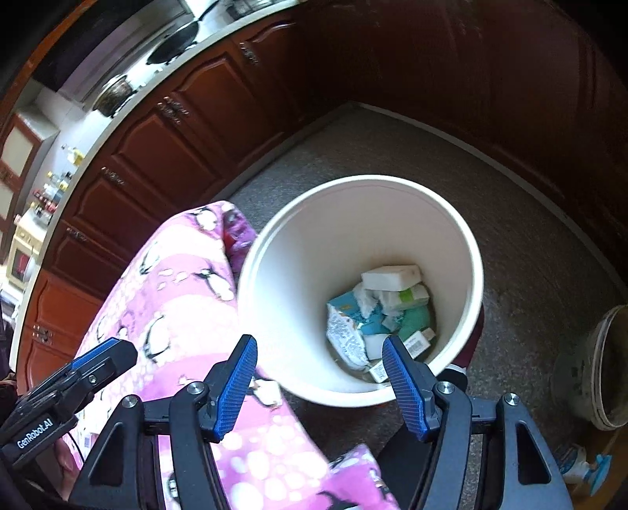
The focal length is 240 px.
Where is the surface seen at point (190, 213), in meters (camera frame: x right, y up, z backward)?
(-0.199, 0.104, -0.336)

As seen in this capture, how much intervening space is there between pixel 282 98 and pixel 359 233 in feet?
3.49

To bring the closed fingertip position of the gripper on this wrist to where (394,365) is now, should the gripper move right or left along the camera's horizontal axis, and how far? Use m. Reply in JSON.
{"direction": "right", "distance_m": 0.033}

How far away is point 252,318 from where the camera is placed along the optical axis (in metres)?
0.27

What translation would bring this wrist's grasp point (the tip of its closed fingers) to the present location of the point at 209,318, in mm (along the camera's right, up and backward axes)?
(-106, -2, -92)

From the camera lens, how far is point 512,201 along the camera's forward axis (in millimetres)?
607

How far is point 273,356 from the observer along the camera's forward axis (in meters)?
0.25

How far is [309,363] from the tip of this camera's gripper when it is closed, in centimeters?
21.1

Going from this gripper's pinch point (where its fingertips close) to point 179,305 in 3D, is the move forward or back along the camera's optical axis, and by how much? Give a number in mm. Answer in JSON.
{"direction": "forward", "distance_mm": 89}

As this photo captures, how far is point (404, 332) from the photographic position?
405 mm

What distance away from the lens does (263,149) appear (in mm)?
1150

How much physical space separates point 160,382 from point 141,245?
4.281 ft

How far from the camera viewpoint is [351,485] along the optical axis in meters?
0.14

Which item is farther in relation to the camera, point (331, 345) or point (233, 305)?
point (331, 345)

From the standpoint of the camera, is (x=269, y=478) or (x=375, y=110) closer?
(x=269, y=478)

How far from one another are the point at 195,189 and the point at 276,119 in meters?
0.56

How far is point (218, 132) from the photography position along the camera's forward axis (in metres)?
0.95

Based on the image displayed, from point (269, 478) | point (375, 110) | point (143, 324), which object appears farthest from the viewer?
point (375, 110)

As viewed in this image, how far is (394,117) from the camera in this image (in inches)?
38.66

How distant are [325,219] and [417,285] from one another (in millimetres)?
201

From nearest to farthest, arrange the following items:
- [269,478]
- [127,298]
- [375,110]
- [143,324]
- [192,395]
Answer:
[192,395]
[269,478]
[143,324]
[127,298]
[375,110]

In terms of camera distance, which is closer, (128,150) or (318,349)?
(318,349)

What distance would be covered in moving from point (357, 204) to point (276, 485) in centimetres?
33.0

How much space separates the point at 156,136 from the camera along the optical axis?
0.79 meters

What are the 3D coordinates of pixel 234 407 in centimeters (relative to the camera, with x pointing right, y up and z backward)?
(-3.1, -4.8, -7.8)

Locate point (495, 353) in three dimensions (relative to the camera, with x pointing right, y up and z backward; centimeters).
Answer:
(47.4, -19.7, -48.9)

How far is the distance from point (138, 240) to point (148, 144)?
0.55 metres
